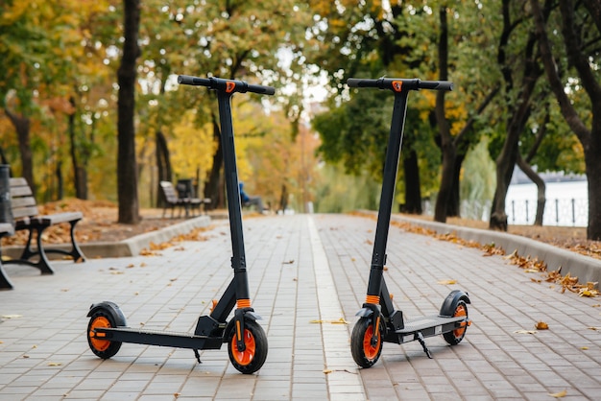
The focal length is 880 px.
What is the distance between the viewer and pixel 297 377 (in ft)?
17.4

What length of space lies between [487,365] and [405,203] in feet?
92.1

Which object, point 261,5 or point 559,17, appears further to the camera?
point 261,5

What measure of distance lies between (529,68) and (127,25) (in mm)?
8794

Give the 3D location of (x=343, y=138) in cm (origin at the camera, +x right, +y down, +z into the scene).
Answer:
(162, -234, 3325)

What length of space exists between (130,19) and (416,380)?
50.6 feet

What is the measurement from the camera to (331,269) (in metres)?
11.7

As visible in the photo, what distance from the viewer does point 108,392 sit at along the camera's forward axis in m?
4.94

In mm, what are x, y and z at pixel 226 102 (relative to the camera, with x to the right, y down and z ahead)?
(-473, -625, 5590)

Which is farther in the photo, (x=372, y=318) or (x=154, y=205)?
(x=154, y=205)

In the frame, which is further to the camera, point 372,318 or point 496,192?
point 496,192

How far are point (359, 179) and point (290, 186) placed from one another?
28.2 metres

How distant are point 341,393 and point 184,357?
1.50 metres

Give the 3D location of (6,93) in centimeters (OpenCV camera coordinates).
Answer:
(-834, -304, 2494)

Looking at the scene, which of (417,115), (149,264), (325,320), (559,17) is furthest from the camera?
(417,115)

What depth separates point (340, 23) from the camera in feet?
99.0

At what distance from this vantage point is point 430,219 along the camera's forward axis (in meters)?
25.7

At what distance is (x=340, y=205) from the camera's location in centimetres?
4422

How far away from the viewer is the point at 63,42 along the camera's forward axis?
79.3 ft

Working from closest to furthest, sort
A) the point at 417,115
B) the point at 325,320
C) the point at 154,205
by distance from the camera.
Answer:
the point at 325,320, the point at 417,115, the point at 154,205

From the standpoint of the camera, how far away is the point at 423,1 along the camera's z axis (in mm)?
21281

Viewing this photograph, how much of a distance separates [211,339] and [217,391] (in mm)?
596

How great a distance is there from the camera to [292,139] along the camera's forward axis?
121 feet
